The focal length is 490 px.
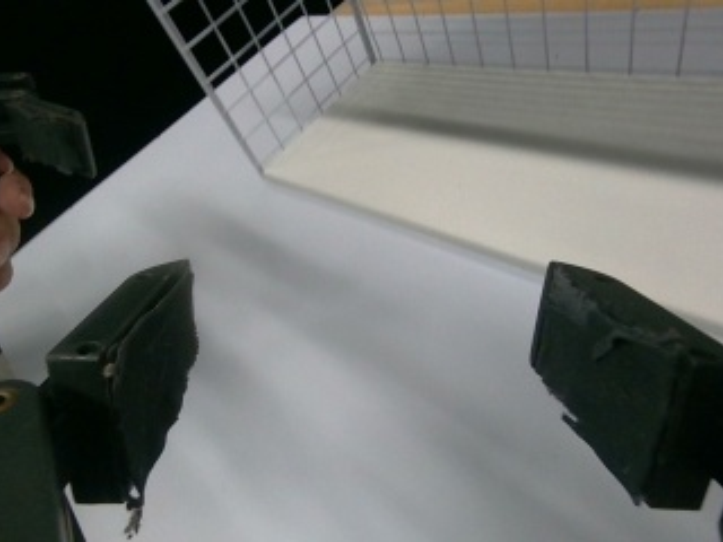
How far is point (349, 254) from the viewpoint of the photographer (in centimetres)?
31.7

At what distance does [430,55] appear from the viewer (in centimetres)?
42.7

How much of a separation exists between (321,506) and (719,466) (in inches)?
7.13

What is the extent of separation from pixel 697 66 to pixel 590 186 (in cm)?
11.3

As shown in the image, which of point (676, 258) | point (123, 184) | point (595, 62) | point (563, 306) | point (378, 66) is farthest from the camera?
point (123, 184)

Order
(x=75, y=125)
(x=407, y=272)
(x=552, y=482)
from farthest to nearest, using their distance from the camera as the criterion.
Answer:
(x=407, y=272) > (x=552, y=482) > (x=75, y=125)

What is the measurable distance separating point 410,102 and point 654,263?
0.22 metres

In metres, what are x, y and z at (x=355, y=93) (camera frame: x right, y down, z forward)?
(-0.006, -0.152, 0.421)

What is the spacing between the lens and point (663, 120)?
282 millimetres

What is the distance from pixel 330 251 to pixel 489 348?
12.5 centimetres

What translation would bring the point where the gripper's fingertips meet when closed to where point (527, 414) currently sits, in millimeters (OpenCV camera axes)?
(72, 55, 105)

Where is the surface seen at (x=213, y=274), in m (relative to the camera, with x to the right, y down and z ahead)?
(-0.108, 0.002, 0.351)

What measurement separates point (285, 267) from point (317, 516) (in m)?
0.16

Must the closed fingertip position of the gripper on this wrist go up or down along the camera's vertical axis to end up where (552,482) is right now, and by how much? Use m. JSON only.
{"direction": "down", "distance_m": 0.076}

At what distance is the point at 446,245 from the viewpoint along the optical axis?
0.949ft

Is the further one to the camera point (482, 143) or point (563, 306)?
point (482, 143)

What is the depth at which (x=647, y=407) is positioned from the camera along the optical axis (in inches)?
2.89

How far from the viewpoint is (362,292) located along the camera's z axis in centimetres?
29.3

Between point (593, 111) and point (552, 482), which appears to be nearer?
point (552, 482)

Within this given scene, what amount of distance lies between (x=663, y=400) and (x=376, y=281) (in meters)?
0.23

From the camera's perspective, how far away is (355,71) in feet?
1.45

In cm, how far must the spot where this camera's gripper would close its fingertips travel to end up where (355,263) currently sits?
19.8

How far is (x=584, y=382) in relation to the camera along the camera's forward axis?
8.6 centimetres

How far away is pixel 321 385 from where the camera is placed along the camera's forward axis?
10.25 inches

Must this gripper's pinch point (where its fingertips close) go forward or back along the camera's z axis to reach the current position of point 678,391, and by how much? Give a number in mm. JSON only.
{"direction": "back", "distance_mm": 44}

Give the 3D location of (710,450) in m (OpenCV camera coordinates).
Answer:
(0.047, 0.024, 0.071)

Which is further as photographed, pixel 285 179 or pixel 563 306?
pixel 285 179
